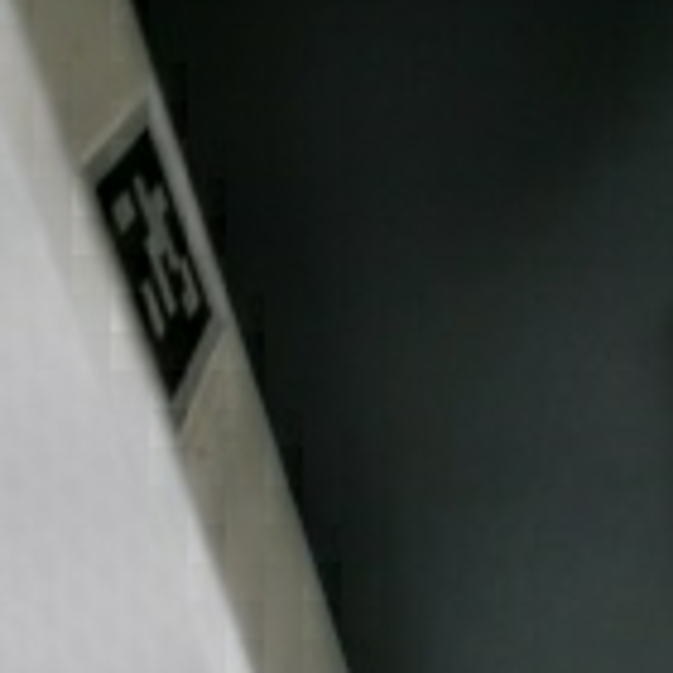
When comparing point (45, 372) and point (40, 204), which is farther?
point (45, 372)

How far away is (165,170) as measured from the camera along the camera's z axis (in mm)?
125

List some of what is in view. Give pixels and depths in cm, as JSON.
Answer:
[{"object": "tag", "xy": [156, 247], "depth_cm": 11.7}]

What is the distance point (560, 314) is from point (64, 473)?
0.093 metres

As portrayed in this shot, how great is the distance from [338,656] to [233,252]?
0.049 meters

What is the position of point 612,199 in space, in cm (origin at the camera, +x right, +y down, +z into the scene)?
(4.5, -1.3, 12.3)

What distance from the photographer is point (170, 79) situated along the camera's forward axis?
0.425ft

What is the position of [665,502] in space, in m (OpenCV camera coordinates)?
(0.059, 0.017, 0.133)

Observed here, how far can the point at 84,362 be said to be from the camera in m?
0.142

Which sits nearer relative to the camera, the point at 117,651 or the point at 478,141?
the point at 478,141

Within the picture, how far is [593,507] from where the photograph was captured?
0.444 ft

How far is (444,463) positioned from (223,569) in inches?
1.75

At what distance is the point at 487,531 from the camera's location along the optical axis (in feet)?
0.458

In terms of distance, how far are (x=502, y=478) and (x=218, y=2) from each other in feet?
0.221

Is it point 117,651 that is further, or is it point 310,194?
point 117,651

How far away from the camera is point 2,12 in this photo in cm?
9.8

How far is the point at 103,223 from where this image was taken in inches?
4.14

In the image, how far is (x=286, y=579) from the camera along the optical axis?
0.133 meters
